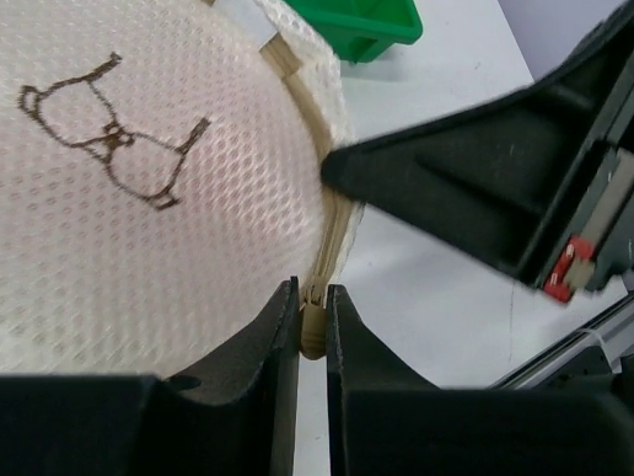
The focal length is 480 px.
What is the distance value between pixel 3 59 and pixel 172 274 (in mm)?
76

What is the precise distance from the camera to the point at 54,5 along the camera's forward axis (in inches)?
5.86

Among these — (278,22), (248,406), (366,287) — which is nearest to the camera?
(248,406)

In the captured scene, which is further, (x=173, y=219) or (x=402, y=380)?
(x=173, y=219)

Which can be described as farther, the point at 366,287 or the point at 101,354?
the point at 366,287

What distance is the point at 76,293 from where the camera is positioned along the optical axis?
12.8cm

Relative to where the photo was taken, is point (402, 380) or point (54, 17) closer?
point (402, 380)

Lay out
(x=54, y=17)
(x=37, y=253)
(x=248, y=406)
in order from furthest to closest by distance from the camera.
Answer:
(x=54, y=17) > (x=37, y=253) > (x=248, y=406)

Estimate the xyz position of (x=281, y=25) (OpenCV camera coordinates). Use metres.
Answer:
(-0.013, -0.082, 0.186)

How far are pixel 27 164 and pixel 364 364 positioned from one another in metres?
0.106

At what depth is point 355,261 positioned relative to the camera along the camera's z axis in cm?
39.2

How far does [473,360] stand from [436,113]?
10.19 inches

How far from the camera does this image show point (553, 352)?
48.7 cm

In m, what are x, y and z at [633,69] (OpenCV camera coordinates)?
(0.099, -0.053, 0.145)

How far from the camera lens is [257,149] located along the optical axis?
164mm

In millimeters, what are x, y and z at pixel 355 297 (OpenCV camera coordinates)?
(31, 47, 382)

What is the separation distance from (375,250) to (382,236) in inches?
0.66

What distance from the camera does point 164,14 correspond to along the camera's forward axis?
0.167 metres

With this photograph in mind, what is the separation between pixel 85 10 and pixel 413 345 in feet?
1.082

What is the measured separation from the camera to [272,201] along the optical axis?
0.526 ft

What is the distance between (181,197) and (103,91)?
39mm

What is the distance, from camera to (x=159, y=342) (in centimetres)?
13.6

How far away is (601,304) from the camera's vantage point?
570mm
